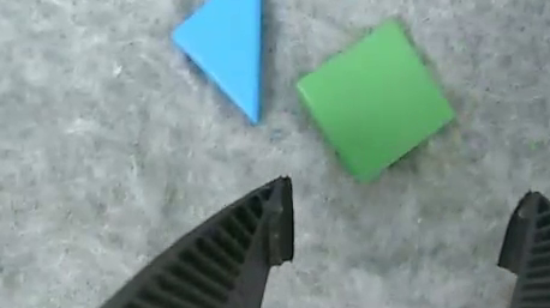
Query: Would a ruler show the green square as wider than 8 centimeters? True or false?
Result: False.
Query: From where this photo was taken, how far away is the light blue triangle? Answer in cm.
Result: Roughly 15.2 centimeters.
